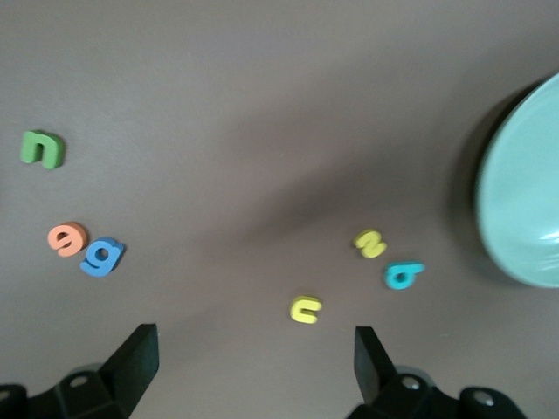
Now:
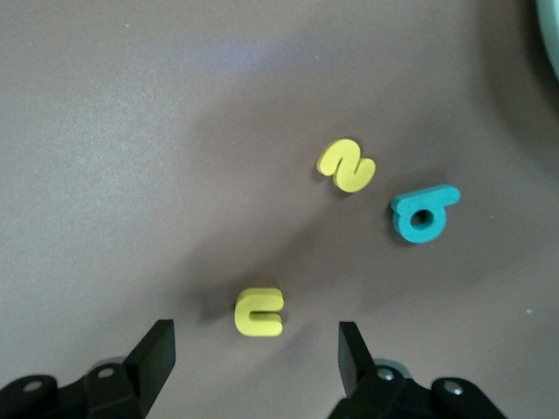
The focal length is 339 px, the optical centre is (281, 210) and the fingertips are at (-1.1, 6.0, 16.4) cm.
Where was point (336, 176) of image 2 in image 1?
[364, 248]
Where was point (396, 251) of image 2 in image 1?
[382, 291]
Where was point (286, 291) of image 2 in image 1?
[322, 301]
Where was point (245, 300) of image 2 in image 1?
[299, 302]
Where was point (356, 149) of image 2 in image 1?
[379, 237]
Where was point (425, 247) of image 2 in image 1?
[398, 291]
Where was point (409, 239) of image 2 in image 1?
[391, 286]
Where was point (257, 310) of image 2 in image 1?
[305, 308]
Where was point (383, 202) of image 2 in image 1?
[382, 265]
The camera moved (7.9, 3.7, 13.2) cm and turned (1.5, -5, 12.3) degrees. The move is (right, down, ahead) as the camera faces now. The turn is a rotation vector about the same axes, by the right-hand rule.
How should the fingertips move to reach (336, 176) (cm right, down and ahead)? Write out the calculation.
Match in image 1: (364, 248)
Lens distortion: small
With the camera's turn undone = (364, 248) rotated by (-1.5, 5, -12.3) degrees = (404, 236)
Parallax in x = 404 - 336 = 68 px
Pixels from centre = 404 - 281 = 123 px
Depth = (focal length * move right - pixels from centre * move ahead) / parallax = (339 * 7.9 - 123 * 13.2) / 68 = (2678.1 - 1623.6) / 68 = 1054.5 / 68 = 15.5 cm
Right of the camera = (x - centre x) * depth / focal length = (336 - 281) * 15.5 / 339 = 2.5 cm
Down from the camera = (y - centre y) * depth / focal length = (176 - 210) * 15.5 / 339 = -1.6 cm
From the fingertips = (right, down, depth) - fingertips = (2.5, -1.6, 15.5) - (-1.1, 6.0, 16.4) = (3.6, -7.6, -0.9) cm
Between the fingers? no
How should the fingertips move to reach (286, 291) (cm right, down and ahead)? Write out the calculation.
Match in image 1: (322, 301)
Lens distortion: small
With the camera's turn undone = (322, 301) rotated by (-1.5, 5, -12.3) degrees = (373, 298)
Parallax in x = 373 - 286 = 87 px
Pixels from centre = 373 - 281 = 92 px
Depth = (focal length * move right - pixels from centre * move ahead) / parallax = (339 * 7.9 - 92 * 13.2) / 87 = (2678.1 - 1214.4) / 87 = 1463.7 / 87 = 16.8 cm
Right of the camera = (x - centre x) * depth / focal length = (286 - 281) * 16.8 / 339 = 0.2 cm
Down from the camera = (y - centre y) * depth / focal length = (291 - 210) * 16.8 / 339 = 4.0 cm
From the fingertips = (right, down, depth) - fingertips = (0.2, 4.0, 16.8) - (-1.1, 6.0, 16.4) = (1.3, -2.0, 0.4) cm
Between the fingers? no
